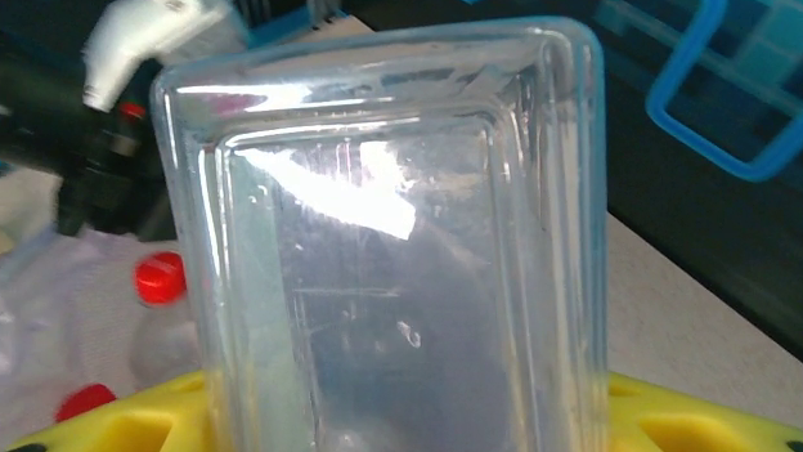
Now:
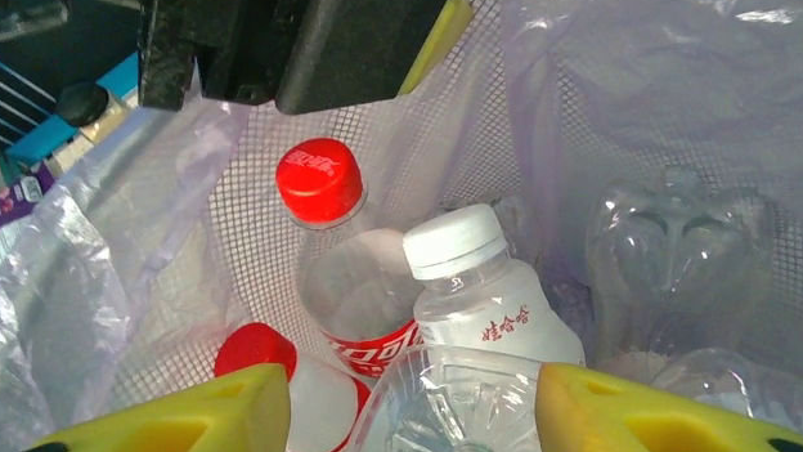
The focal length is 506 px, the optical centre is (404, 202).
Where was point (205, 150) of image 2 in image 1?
[83, 257]
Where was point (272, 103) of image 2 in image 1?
[132, 235]
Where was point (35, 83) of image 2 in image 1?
out of view
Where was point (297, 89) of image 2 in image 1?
[150, 229]
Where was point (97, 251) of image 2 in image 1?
[0, 317]
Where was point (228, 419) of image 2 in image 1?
on the gripper
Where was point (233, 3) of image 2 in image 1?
[123, 189]
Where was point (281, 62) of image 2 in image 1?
[143, 214]
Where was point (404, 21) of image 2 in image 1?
moved
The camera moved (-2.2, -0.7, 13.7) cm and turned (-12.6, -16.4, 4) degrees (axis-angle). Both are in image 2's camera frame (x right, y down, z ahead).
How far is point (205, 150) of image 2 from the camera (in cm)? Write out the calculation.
In image 1: (83, 257)
Lens distortion: small
Without the rotation = (83, 257) rotated by (12.6, 16.4, -4) degrees = (260, 160)
Shift in x = 260 − 205 = 55 px
Pixels from centre = 260 − 404 = -144 px
Depth = (focal length × move right − pixels from centre × move ahead) ÷ shift = (506 × (-2.2) − (-144) × 13.7) ÷ 55 = (-1113.2 − (-1972.8)) ÷ 55 = 859.6 ÷ 55 = 15.6 cm
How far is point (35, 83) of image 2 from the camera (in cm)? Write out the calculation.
In image 1: out of view, so can't triangulate
Depth ≈ 55.7 cm
